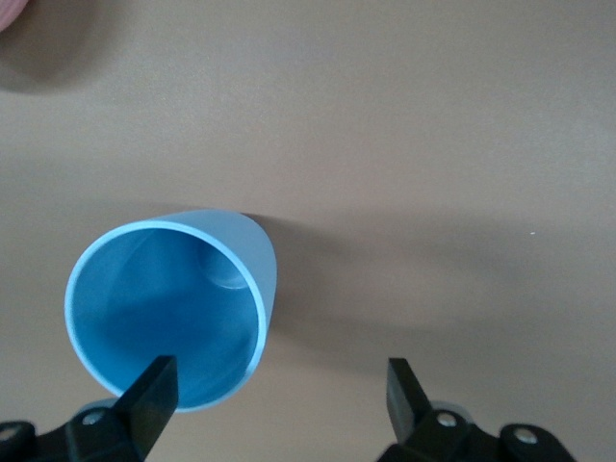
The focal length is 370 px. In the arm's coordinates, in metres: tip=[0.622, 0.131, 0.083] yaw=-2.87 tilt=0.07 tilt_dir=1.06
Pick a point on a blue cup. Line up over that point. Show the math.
Blue cup: at (180, 284)
Going straight down, the gripper lands at: (299, 300)
Error right in the picture ≈ -0.072 m
Error up in the picture ≈ 0.018 m
Picture right, in the arm's axes = (cos(yaw), sin(yaw)) = (cos(-2.87), sin(-2.87)) = (-0.963, -0.268)
Picture up, in the arm's axes = (-sin(yaw), cos(yaw)) = (0.268, -0.963)
Move = error right * picture right + error up * picture up = -0.072 * (-0.963, -0.268) + 0.018 * (0.268, -0.963) = (0.074, 0.002) m
Target = tip + move = (0.622, 0.131) + (0.074, 0.002) = (0.696, 0.133) m
Length of the move = sqrt(0.074^2 + 0.002^2) = 0.074 m
Lined up before moving (within 0.02 m)? 0.074 >= 0.02, so no
